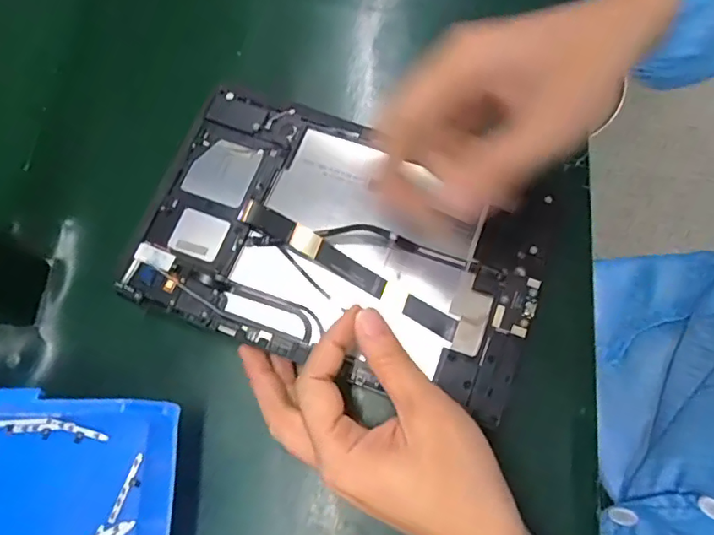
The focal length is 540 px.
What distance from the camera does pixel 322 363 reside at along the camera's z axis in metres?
0.271

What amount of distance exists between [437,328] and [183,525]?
188 mm

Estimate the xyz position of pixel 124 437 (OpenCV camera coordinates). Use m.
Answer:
(-0.138, 0.101, 0.330)

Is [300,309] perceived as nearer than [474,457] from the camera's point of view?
No

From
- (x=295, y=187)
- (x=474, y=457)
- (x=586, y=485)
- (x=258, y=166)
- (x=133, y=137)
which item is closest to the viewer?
(x=474, y=457)

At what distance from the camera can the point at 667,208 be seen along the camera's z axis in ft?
3.626

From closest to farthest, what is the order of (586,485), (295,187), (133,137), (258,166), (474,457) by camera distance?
1. (474,457)
2. (586,485)
3. (258,166)
4. (295,187)
5. (133,137)

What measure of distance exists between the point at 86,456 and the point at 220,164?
193 millimetres

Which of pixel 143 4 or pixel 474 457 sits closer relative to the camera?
pixel 474 457

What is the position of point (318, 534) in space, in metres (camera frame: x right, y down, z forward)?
(-0.023, 0.160, 0.322)

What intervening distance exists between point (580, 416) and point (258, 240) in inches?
8.86

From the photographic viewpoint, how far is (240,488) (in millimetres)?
334

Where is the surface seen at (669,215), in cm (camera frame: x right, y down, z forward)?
(67.5, -11.2, 111.1)

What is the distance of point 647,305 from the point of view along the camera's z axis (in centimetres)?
44.7

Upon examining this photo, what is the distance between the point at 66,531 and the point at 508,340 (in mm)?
276

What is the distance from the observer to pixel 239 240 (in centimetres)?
33.8

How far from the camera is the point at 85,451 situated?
329 millimetres

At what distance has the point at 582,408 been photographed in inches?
12.58

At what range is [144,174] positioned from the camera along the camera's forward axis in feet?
1.550

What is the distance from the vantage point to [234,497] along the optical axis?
1.089 ft

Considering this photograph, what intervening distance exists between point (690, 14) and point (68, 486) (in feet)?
1.405

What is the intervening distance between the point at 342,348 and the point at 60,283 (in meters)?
0.202

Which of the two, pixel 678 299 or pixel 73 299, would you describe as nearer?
pixel 73 299
